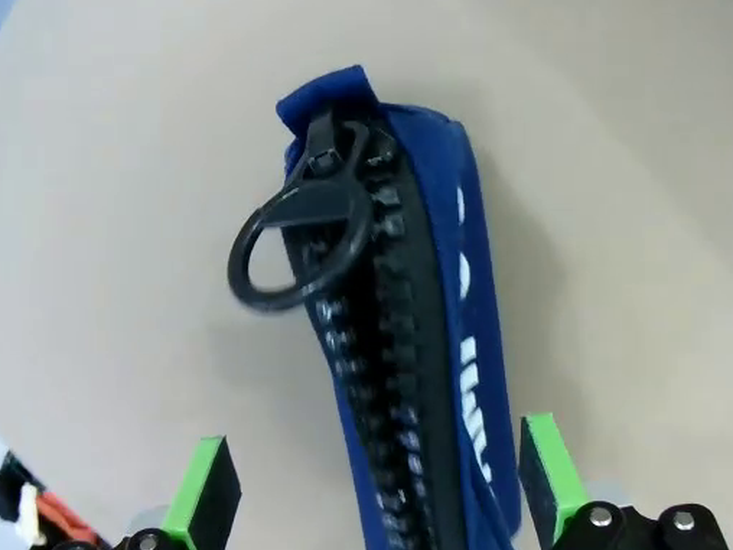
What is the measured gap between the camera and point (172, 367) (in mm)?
250

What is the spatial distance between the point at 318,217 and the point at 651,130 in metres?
0.160

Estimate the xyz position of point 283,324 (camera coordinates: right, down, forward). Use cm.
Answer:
(-3.8, 2.2, 23.7)

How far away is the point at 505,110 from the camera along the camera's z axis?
206 mm

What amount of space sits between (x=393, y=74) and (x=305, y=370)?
0.453 ft

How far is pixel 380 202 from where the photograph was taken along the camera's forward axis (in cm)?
12.7

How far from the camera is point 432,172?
138 millimetres

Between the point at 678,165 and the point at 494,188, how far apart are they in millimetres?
86

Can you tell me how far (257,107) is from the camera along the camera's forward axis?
218mm

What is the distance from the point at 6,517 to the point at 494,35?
1.753 meters

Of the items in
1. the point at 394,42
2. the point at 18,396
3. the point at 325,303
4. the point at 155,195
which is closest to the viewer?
the point at 325,303

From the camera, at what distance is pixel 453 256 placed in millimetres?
135

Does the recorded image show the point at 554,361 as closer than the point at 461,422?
No

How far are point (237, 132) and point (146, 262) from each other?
0.078 meters

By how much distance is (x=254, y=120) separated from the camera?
21.9 centimetres

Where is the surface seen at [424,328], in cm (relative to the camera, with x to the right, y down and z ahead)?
(1.4, 1.3, 12.5)

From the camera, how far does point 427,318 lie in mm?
125

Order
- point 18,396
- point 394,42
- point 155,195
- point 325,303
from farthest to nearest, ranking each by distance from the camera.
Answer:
point 18,396 > point 155,195 > point 394,42 > point 325,303

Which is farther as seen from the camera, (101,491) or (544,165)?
(101,491)

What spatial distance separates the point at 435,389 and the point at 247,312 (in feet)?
0.439

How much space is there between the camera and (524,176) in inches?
8.31

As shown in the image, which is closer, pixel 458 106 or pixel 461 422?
pixel 461 422

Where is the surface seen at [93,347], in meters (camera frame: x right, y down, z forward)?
(-0.147, 0.038, 0.254)
